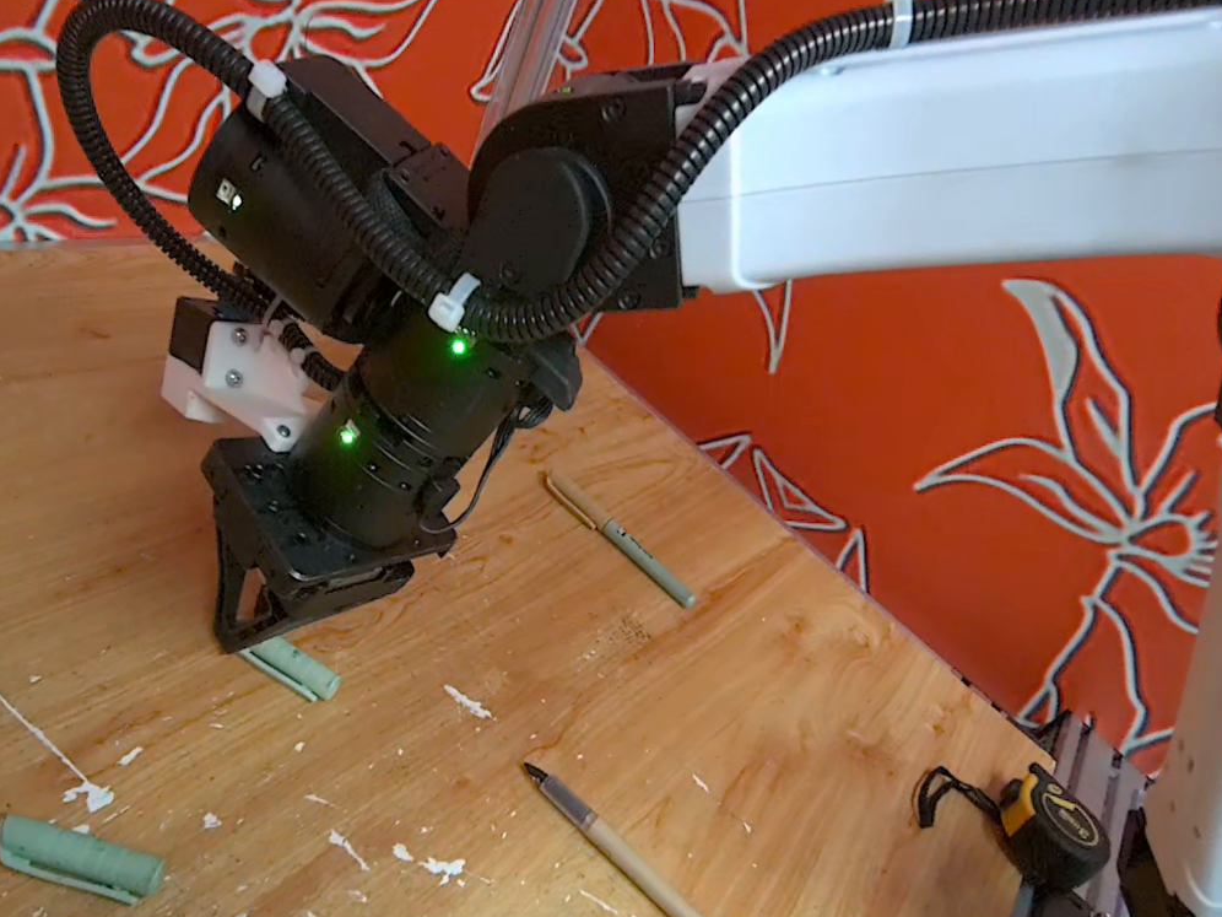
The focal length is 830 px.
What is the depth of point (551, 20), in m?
0.774
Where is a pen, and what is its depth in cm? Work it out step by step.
Pixel: (568, 492)
Endpoints: (544, 473), (695, 601)
Apparent span = √((695 − 544)² + (601 − 473)²) = 198 px
True span ≈ 13.9 cm
Distance = focal length × true span ÷ apparent span = 830 × 13.9 ÷ 198 = 58.3 cm
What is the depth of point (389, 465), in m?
0.314
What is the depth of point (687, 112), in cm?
22.9
